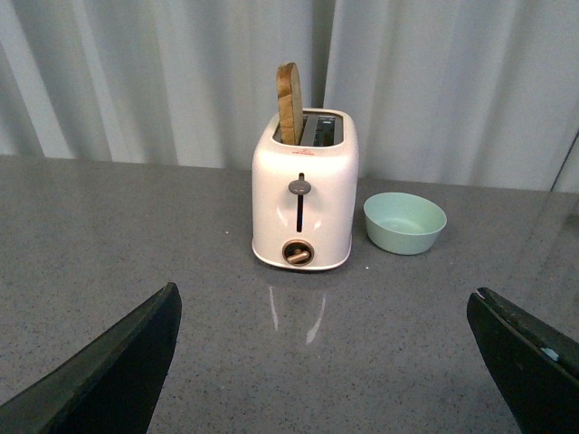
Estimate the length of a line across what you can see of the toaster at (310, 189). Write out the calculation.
True span ≈ 12.1 cm
Endpoints: (252, 185), (355, 192)
Span in the image = sqrt((355 - 252)^2 + (192 - 185)^2) = 103 px
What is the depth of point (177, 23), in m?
0.599
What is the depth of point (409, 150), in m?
0.703
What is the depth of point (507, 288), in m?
0.466
